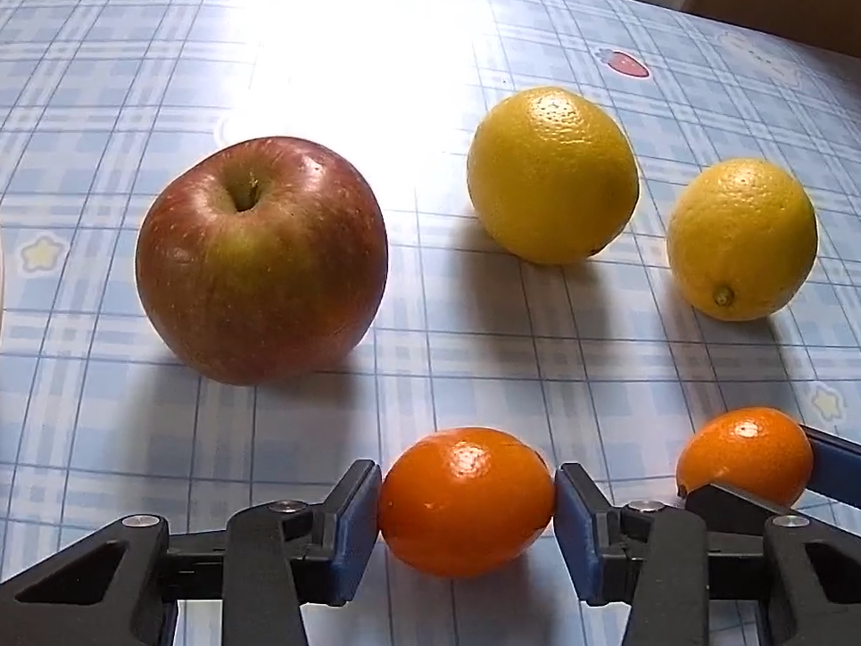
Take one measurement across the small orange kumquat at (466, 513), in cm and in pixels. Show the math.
Actual span ~ 3.2 cm
Opposite edges: (466, 427), (466, 577)
Apparent span = 577 - 427 = 150 px
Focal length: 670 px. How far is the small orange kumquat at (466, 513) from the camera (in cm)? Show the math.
Depth = focal length * actual span / apparent span = 670 * 3.2 / 150 = 14.3 cm
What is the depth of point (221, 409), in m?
0.170
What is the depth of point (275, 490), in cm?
16.1
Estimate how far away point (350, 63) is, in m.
0.274
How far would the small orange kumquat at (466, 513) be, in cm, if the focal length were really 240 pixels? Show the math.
Depth = focal length * actual span / apparent span = 240 * 3.2 / 150 = 5.1 cm
